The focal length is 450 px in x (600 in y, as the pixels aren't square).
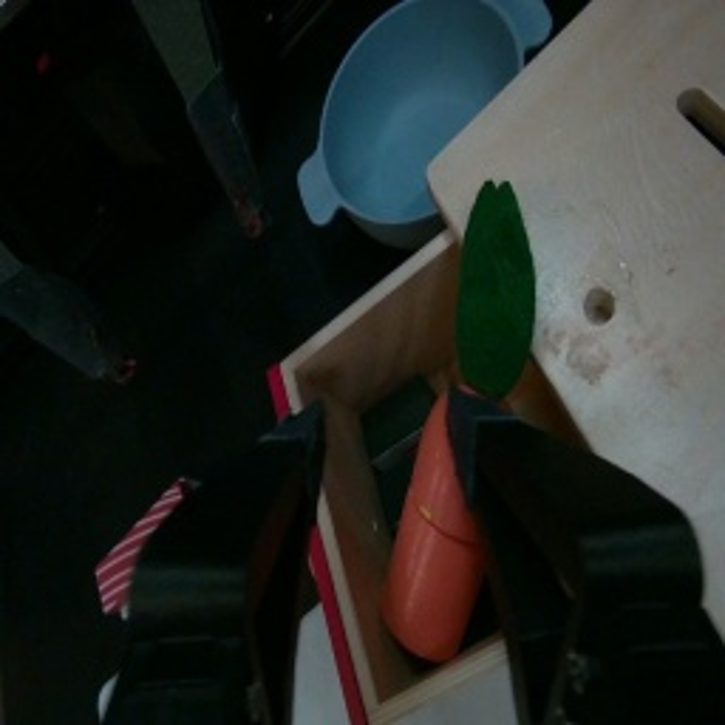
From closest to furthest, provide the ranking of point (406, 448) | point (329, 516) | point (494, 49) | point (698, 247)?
1. point (698, 247)
2. point (329, 516)
3. point (406, 448)
4. point (494, 49)

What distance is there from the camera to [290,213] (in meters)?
0.337

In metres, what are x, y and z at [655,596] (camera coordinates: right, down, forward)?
(0.047, 0.029, 0.071)

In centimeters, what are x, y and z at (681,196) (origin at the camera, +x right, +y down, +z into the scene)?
(9.8, -3.8, 13.6)

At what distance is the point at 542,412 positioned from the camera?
0.227 m

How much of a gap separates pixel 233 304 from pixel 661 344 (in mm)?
282

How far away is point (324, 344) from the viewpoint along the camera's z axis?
7.47 inches

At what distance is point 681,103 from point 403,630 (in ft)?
0.540

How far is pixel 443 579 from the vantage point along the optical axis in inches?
6.15

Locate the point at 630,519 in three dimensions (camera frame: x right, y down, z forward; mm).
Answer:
(45, 20, 75)

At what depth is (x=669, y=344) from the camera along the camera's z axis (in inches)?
5.05

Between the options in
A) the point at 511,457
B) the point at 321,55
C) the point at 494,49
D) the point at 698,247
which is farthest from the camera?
the point at 321,55

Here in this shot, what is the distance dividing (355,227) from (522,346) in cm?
19.1

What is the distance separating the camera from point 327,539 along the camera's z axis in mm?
171

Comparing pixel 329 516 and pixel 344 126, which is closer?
pixel 329 516

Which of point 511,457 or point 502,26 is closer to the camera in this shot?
point 511,457

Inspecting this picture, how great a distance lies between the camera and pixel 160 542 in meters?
0.076

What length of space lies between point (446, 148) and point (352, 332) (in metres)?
0.067

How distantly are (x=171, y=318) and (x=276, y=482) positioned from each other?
0.303 m

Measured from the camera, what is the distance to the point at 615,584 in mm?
71

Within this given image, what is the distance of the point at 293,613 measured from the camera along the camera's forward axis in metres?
0.108

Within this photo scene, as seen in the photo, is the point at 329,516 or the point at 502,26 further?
the point at 502,26

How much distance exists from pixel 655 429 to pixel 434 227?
140 mm
